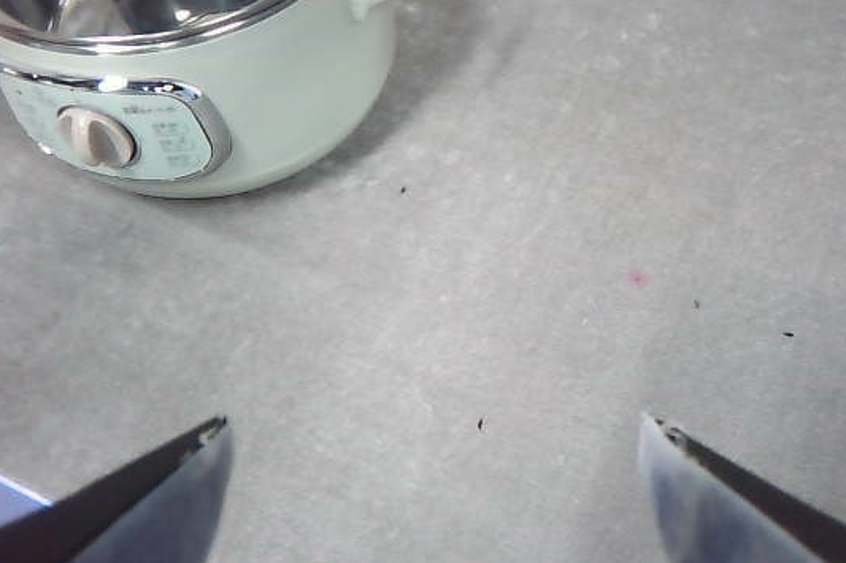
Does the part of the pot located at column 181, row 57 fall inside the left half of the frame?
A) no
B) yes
B) yes
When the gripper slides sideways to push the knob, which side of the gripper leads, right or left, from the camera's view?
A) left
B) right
A) left
